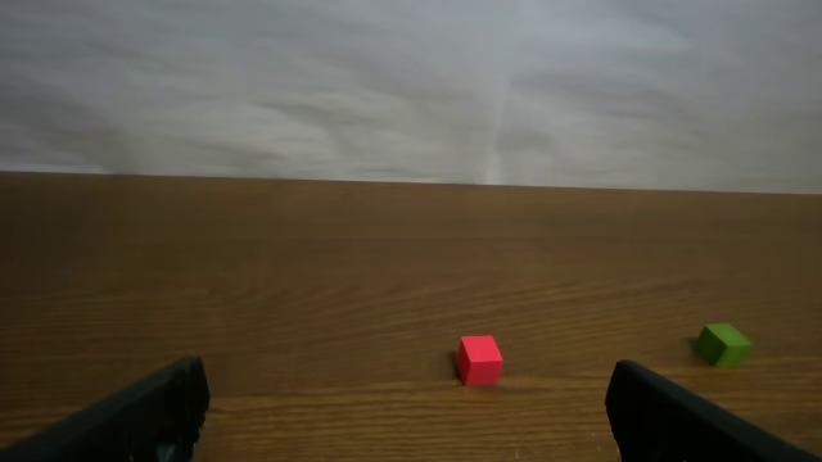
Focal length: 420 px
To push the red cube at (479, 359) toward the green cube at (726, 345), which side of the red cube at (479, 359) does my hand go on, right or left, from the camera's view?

left

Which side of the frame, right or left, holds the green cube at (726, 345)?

right

